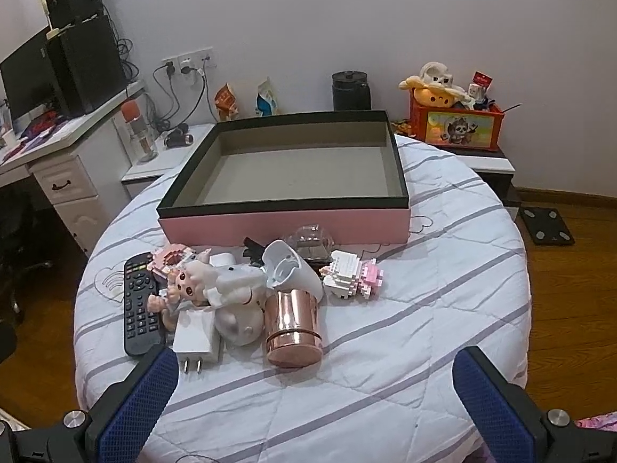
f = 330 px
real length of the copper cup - 62 millimetres
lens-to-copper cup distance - 240 millimetres
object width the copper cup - 42 millimetres
